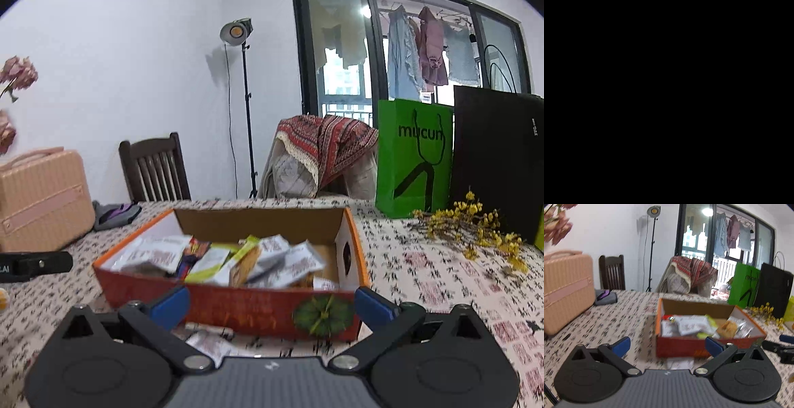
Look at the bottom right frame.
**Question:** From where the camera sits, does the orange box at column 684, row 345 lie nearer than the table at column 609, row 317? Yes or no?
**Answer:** Yes.

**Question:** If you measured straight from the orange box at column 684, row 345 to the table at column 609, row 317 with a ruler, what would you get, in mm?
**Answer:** 303

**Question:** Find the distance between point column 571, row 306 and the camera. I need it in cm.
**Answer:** 30.8

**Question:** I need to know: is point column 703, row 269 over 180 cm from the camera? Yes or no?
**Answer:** No.

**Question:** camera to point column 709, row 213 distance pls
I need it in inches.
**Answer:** 59.5

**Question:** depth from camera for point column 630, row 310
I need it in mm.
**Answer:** 468

